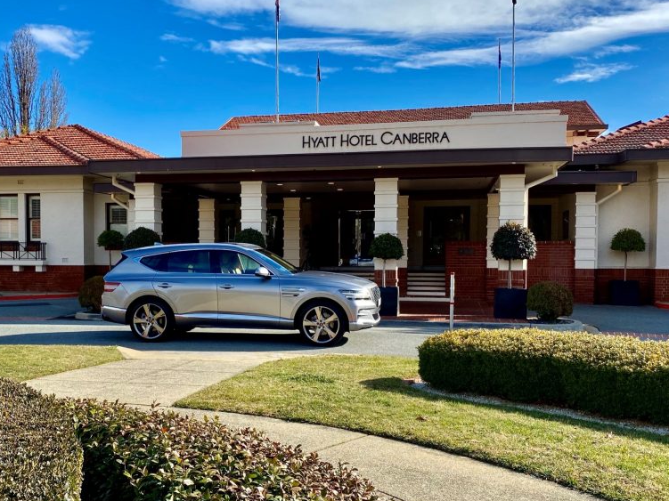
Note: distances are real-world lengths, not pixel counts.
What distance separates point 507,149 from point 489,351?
9.45 m

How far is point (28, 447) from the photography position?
2867 mm

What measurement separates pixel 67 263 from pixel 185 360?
1443cm

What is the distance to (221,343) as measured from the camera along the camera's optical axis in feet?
35.8

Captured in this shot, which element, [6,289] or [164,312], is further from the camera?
[6,289]

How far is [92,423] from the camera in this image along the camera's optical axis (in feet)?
12.1

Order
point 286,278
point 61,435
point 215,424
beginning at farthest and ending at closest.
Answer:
point 286,278, point 215,424, point 61,435

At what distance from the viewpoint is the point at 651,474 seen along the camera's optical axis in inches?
167

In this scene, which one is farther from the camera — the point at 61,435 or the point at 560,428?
the point at 560,428

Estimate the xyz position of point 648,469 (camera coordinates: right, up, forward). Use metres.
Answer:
(2.30, -1.60, 4.36)

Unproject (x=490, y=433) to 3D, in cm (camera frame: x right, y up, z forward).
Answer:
(135, -159, 517)

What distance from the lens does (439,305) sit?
17.8 meters

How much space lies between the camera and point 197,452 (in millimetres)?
3229

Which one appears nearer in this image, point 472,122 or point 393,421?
point 393,421

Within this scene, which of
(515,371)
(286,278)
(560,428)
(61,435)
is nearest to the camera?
(61,435)

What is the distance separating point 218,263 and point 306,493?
860 cm

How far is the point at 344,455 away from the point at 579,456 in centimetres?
182

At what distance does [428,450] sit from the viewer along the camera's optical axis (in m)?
4.88

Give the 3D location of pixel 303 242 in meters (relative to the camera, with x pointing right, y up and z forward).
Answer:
(-1.22, 0.32, 23.41)

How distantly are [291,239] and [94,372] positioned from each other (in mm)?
15327

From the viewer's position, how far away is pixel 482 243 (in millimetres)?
18091

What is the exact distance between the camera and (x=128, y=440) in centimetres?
348

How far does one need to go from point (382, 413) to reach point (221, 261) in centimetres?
608
